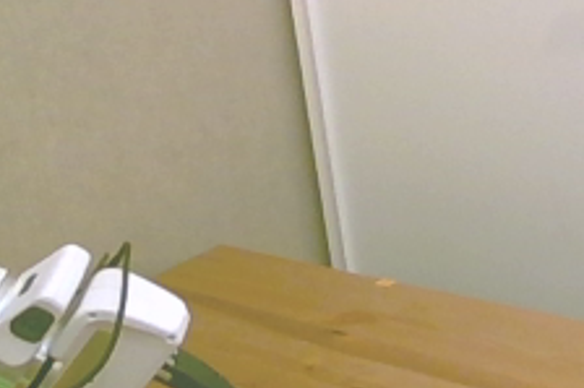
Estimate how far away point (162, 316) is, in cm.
71.7
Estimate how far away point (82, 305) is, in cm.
70.1
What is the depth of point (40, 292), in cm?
70.0
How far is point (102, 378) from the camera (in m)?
0.740
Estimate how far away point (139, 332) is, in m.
0.716
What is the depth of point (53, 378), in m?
0.747
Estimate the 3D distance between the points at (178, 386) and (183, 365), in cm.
1.5
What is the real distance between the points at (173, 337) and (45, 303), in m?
0.089
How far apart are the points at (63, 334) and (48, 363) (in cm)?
3.6
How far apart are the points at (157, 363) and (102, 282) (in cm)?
7.0
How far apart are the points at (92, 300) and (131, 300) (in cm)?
2.7
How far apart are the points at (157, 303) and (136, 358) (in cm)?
4.2
